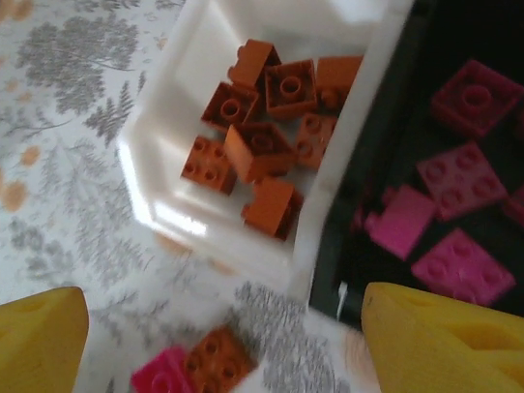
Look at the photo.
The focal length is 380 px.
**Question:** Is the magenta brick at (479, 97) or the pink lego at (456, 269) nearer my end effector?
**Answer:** the pink lego

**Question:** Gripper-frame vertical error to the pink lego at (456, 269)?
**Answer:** down by 53 millimetres

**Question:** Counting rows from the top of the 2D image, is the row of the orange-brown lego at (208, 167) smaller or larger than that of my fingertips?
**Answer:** smaller

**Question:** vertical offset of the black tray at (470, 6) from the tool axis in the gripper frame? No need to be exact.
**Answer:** up by 63 millimetres

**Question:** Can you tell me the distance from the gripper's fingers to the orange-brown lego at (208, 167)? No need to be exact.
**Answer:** 155 millimetres

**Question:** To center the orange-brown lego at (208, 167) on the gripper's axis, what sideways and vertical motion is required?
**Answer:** left by 8 millimetres, then down by 36 millimetres

